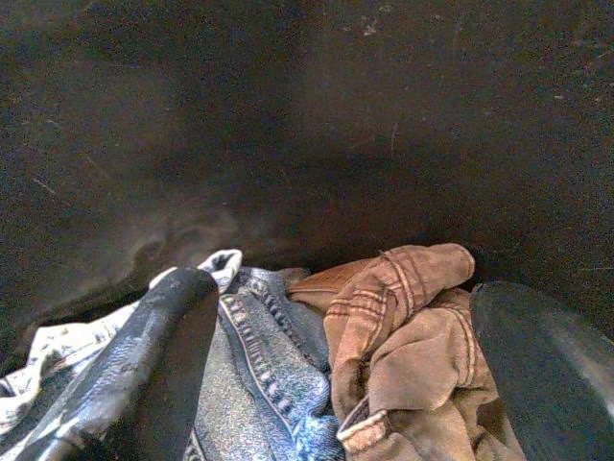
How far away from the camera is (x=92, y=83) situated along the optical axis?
12.5 cm

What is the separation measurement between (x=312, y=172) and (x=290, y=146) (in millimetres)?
18

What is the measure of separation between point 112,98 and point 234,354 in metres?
0.129

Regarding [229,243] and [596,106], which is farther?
[229,243]

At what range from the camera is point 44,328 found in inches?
7.71

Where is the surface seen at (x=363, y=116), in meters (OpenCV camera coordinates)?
(0.020, -0.042, 0.144)

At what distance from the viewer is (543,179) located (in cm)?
12.9

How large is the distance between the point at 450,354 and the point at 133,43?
15.3cm

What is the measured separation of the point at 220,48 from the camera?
0.406ft

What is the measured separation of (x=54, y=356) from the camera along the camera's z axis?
0.610ft

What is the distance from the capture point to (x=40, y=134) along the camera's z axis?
0.134 metres

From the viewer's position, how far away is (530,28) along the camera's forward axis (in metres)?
0.098

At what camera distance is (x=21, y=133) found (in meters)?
0.131

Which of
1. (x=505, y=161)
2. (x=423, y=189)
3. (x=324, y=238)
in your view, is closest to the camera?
(x=505, y=161)

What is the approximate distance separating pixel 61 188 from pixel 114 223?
3.3cm

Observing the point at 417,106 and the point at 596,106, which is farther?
the point at 417,106

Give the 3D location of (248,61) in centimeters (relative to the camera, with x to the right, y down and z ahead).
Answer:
(-2.0, -5.5, 12.9)

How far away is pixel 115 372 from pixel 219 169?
125mm

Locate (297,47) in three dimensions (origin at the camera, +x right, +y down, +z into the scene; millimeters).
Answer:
(-4, -58, 124)

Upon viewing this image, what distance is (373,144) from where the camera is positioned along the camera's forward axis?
154 millimetres

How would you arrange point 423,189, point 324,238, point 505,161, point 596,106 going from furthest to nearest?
point 324,238, point 423,189, point 505,161, point 596,106

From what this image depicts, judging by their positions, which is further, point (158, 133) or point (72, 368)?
point (72, 368)
